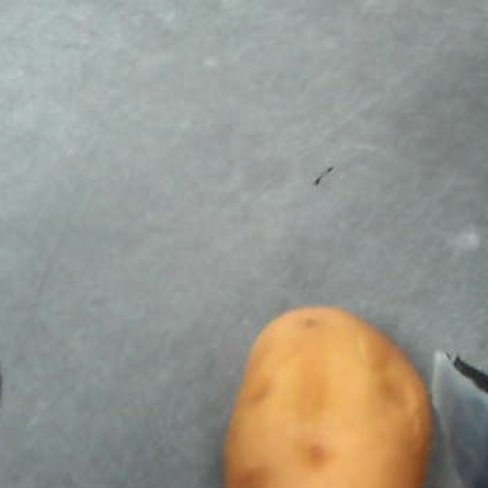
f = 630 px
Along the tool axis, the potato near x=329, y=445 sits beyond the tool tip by 3 centimeters.
